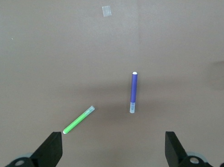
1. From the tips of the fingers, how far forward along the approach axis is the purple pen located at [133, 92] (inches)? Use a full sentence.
Along the gripper's pointing direction, the purple pen located at [133, 92] lies ahead of the fingertips by 14.9 inches.
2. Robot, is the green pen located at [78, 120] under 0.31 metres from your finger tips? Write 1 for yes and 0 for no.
0
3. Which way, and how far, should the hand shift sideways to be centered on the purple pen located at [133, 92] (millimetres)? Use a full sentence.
Laterally, the purple pen located at [133, 92] lies away from the gripper tips by 37 millimetres right.
